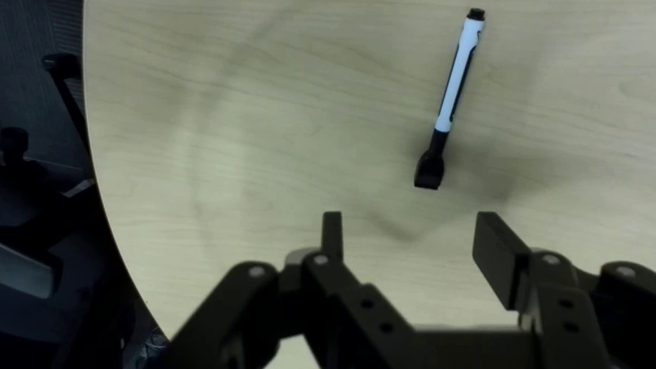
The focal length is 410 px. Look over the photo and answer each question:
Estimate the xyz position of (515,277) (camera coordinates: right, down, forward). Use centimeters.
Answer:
(6.0, 3.0, 13.0)

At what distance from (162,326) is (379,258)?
0.852ft

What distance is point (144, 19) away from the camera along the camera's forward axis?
258 millimetres

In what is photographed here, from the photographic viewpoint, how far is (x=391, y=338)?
8.4 centimetres

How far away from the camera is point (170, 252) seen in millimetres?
368

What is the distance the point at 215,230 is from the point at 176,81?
0.13m

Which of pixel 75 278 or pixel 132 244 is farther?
pixel 75 278

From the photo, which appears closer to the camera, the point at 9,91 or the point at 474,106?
the point at 474,106

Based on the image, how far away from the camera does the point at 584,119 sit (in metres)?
0.27

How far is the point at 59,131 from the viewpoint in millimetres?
1244

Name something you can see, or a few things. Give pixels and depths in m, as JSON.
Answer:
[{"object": "tan wood table", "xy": [252, 128], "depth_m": 0.292}, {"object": "pen", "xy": [458, 82], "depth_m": 0.257}]

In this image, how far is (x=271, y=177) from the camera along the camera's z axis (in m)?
0.31

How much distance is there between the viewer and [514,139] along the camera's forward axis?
279 mm

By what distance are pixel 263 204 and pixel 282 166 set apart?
0.129 feet

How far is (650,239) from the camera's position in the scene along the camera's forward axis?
308 mm

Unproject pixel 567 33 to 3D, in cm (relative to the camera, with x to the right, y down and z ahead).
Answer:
(14.1, -8.9, 24.1)

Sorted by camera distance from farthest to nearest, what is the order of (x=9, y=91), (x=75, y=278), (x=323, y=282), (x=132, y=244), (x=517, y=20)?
1. (x=9, y=91)
2. (x=75, y=278)
3. (x=132, y=244)
4. (x=517, y=20)
5. (x=323, y=282)

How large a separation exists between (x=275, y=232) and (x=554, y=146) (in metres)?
0.22
